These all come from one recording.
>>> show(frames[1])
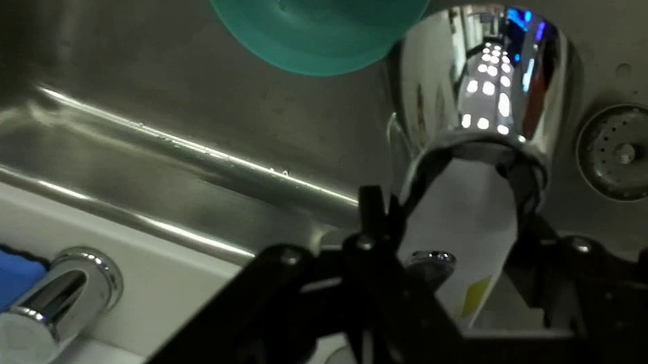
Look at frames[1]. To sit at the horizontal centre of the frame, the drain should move left.
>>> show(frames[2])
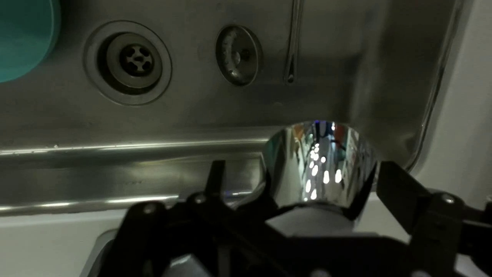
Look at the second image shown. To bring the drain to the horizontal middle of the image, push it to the right.
